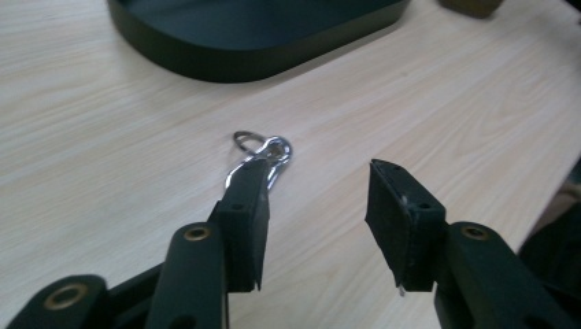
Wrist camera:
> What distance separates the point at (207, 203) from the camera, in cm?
16.1 centimetres
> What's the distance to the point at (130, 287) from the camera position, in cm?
6.6 centimetres
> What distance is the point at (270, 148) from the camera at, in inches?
7.3 inches
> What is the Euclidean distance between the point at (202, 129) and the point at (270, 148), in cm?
4.3 centimetres
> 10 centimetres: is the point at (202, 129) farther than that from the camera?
yes
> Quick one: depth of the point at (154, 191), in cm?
15.6 centimetres
